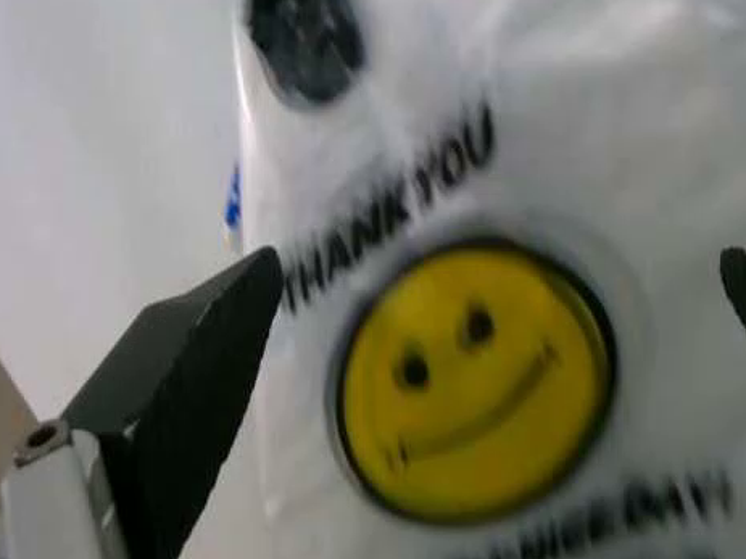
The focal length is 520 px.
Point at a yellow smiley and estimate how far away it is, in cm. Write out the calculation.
Position in the image: (476, 368)
Edges: (369, 493), (575, 276)
Size in pixels = sqrt((575 - 369)**2 + (493 - 276)**2) = 299 px
Actual size ~ 14.5 cm
Distance from the camera = focal length * actual size / size in pixels = 520 * 14.5 / 299 = 25.2 cm
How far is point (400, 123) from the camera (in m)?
0.242
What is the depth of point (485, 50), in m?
0.210
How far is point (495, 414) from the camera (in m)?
0.244
